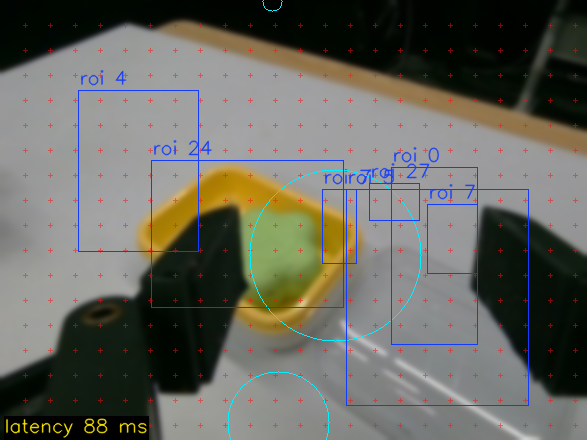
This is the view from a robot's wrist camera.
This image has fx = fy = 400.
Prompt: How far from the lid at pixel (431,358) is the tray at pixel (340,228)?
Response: roughly 95 mm

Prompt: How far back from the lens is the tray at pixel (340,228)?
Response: roughly 256 mm

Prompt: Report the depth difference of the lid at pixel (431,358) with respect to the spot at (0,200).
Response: roughly -127 mm

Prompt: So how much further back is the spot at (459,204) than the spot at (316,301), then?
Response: roughly 86 mm

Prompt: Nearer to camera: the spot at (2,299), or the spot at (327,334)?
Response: the spot at (327,334)

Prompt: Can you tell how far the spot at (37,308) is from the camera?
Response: roughly 270 mm

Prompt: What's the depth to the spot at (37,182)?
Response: roughly 362 mm

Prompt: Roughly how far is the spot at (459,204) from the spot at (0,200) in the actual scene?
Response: roughly 376 mm

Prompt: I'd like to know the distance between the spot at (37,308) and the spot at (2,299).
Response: roughly 28 mm

